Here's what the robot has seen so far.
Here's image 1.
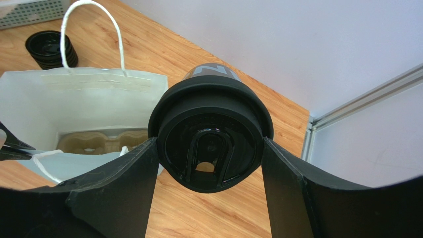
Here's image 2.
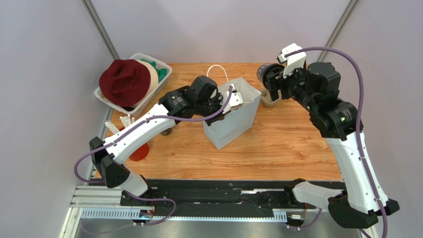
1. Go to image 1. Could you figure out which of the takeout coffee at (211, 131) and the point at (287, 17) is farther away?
The point at (287, 17).
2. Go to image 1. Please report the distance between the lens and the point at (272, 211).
Approx. 11.4 cm.
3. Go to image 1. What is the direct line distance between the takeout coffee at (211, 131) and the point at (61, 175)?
Approx. 27.6 cm.
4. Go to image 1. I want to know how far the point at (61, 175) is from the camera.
Approx. 29.9 cm.
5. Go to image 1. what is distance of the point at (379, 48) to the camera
Approx. 51.2 cm.
